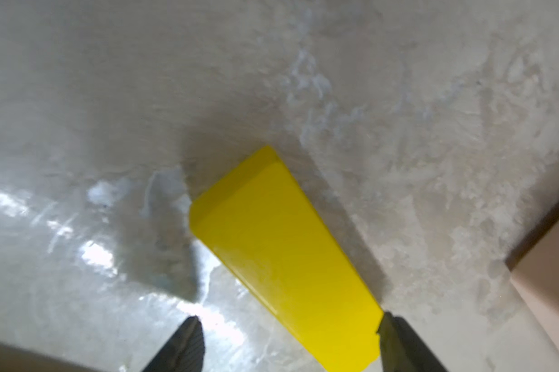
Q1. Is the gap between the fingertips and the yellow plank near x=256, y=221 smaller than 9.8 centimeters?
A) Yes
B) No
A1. A) Yes

